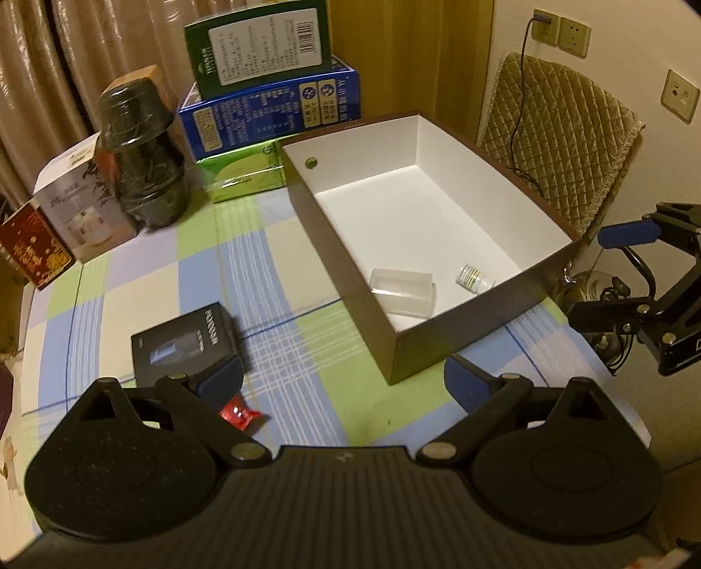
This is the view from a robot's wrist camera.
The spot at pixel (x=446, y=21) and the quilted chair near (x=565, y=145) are 431 mm apart.
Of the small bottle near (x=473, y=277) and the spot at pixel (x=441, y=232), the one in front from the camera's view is the small bottle near (x=473, y=277).
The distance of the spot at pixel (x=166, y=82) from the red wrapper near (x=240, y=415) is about 520 mm.
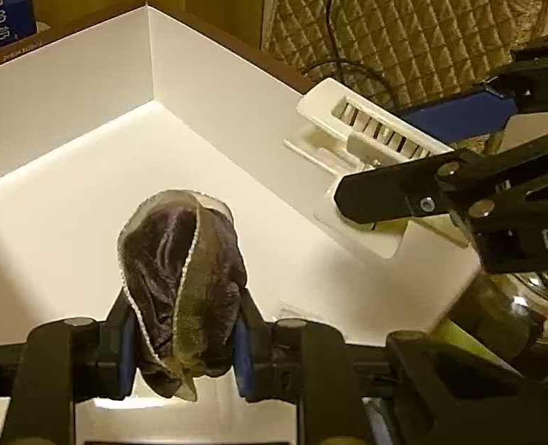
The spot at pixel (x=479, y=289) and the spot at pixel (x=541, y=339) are 112 mm apart.
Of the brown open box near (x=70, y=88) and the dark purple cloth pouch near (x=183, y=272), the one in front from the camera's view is the dark purple cloth pouch.
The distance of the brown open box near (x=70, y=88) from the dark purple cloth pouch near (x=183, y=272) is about 347 mm.
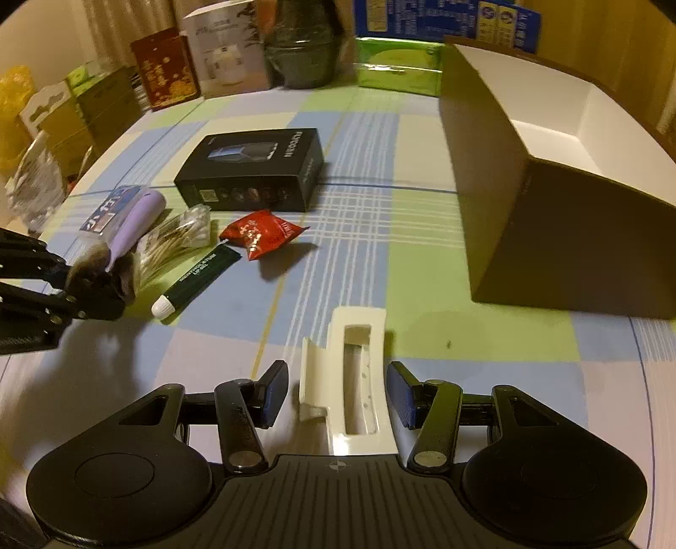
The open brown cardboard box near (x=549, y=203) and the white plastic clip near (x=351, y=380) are 134 mm apart.
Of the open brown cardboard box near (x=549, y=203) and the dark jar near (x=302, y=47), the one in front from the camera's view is the open brown cardboard box.
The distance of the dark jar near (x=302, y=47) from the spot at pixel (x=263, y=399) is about 504 mm.
